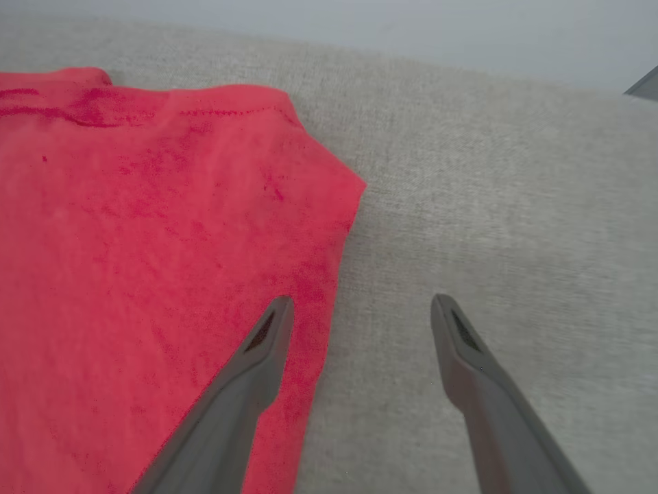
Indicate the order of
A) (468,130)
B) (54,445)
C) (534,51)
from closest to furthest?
(54,445)
(468,130)
(534,51)

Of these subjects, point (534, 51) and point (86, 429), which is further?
point (534, 51)

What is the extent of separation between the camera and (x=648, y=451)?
0.144 m

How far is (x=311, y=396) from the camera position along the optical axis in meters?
0.147

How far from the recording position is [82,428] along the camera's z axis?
14.4cm

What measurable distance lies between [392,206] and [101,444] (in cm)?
16.3

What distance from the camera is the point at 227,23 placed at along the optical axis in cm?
26.5

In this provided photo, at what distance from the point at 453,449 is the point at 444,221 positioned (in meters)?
0.103

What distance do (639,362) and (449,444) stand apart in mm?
103

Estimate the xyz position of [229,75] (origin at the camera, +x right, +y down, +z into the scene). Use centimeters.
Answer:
(-5.8, -9.9, 20.1)

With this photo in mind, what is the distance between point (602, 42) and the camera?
0.235m

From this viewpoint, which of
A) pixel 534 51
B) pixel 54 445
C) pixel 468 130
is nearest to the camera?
pixel 54 445

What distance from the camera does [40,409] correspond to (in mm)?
147

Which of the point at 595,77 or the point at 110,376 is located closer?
the point at 110,376

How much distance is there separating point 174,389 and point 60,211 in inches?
4.08

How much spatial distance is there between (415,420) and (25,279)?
191 mm

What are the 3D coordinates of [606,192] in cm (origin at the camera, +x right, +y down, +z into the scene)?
(15.1, -3.0, 17.3)

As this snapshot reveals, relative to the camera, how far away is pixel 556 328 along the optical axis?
15.5 cm

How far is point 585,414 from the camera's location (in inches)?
5.78

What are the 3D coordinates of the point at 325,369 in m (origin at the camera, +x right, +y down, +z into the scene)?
(-0.001, 0.054, 0.151)

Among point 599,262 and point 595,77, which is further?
point 595,77

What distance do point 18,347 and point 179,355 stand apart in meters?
0.074

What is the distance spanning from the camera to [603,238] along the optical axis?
16.7 centimetres
